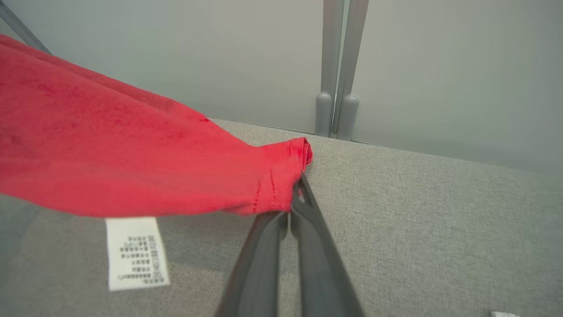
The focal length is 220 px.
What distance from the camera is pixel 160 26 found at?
20.56 inches

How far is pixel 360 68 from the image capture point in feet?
1.560

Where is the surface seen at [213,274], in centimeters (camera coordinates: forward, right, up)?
(20.8, -6.5, -11.2)

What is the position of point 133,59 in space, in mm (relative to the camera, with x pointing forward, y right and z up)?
(640, -445, 296)

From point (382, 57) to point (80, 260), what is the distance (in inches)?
22.52

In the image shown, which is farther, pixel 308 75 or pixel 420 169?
pixel 308 75

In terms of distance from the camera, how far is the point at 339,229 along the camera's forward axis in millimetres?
228

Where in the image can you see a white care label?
(137,252)

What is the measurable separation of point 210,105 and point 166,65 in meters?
0.165

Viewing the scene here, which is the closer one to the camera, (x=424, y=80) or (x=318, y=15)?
(x=318, y=15)

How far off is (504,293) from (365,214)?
139 millimetres

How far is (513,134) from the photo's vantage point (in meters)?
0.486

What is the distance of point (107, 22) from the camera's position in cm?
55.1

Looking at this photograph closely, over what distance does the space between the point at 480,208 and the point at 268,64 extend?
1.580ft

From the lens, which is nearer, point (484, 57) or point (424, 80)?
point (484, 57)

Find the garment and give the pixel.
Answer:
[110,154]

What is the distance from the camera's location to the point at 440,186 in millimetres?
254

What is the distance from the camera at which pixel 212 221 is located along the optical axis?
239mm

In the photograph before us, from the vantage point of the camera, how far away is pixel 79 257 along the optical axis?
223mm
